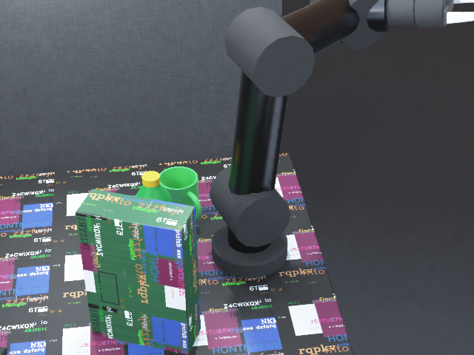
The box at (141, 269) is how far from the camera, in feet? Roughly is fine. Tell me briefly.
4 feet or so.

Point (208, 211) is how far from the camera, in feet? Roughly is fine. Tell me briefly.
6 feet or so.

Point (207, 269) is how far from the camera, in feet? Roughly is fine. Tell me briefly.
5 feet or so.

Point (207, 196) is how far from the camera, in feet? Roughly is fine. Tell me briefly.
6 feet or so.

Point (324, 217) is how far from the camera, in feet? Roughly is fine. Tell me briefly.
9 feet or so.

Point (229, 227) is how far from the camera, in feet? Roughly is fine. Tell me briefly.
5 feet or so.

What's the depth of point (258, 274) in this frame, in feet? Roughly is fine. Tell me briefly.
About 5 feet from the camera.

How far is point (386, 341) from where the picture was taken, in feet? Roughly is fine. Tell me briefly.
Approximately 8 feet.

